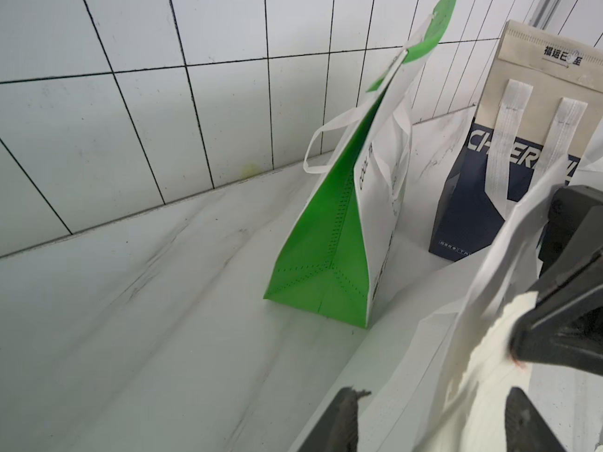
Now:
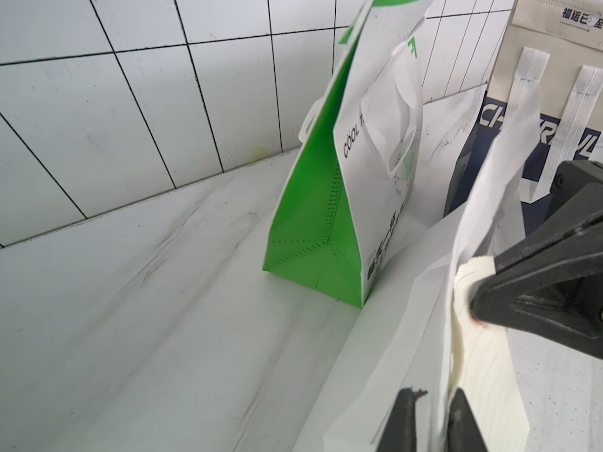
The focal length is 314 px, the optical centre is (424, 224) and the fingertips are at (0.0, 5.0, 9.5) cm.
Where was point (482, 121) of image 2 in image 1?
[470, 145]
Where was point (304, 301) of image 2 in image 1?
[293, 318]
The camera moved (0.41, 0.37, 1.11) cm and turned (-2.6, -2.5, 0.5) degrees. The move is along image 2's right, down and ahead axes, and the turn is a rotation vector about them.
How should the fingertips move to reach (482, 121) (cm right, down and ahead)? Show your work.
Match in image 1: (470, 145)
Lens distortion: small
Without the rotation = (470, 145) rotated by (2.6, 2.5, -0.5) degrees = (484, 129)
Disparity in y = 129 − 121 = 8 px, too small to triangulate
Depth by eye ≈ 30.9 cm
Right of the camera ≈ 5.7 cm
Down from the camera ≈ -9.5 cm
Offset = (right, down, depth) − fingertips = (5.7, -9.5, 30.9) − (0.0, 5.0, 9.5) = (5.7, -14.5, 21.4) cm
Between the fingers? no
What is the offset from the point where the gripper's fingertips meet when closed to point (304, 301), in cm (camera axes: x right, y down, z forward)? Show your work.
Match in image 1: (293, 318)
Lens distortion: small
Without the rotation = (293, 318) rotated by (2.6, 2.5, -0.5) degrees = (311, 302)
Disparity in x = 311 − 304 = 7 px, too small to triangulate
Depth by eye ≈ 31.3 cm
Right of the camera ≈ -12.0 cm
Down from the camera ≈ 7.2 cm
Offset = (right, down, depth) − fingertips = (-12.0, 7.2, 31.3) − (0.0, 5.0, 9.5) = (-12.0, 2.2, 21.8) cm
Between the fingers? no
